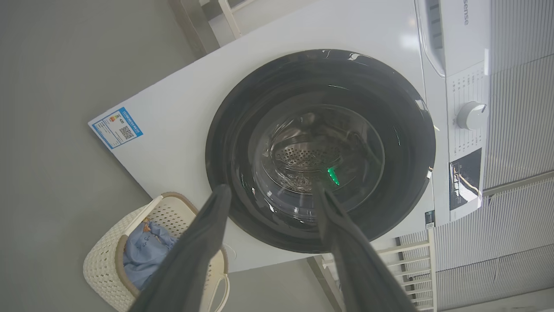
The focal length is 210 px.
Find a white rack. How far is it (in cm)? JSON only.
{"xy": [415, 268], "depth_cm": 179.2}
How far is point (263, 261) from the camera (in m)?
0.642
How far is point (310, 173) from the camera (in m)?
0.541
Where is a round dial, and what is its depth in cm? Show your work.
Location: (471, 116)
Endpoints: (468, 129), (475, 101)
Size in the image = sqrt((475 - 468)^2 + (129 - 101)^2) = 29 px
Actual size ≈ 5.7 cm
Distance from the camera = focal length * actual size / size in the image = 210 * 5.7 / 29 = 41.3 cm
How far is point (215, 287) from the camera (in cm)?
56.7
